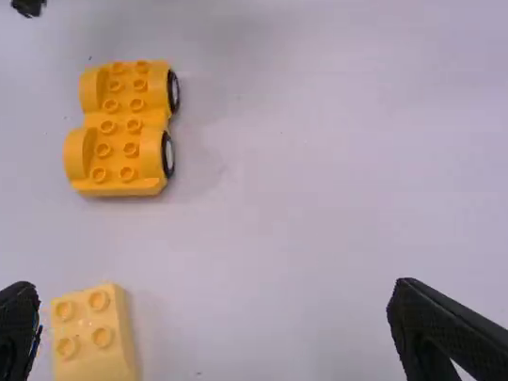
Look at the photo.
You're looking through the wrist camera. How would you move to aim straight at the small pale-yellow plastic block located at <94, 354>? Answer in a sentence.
The alignment correction needed for the small pale-yellow plastic block located at <94, 354> in the gripper's frame is 5cm left and 7cm down.
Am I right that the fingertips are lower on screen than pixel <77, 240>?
Yes.
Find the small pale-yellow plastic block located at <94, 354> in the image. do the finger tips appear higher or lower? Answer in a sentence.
In the image, the finger tips appear higher than the small pale-yellow plastic block located at <94, 354>.
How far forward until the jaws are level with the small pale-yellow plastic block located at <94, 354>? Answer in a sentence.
Along where the gripper points, the separation between its tips and the small pale-yellow plastic block located at <94, 354> is 4cm.
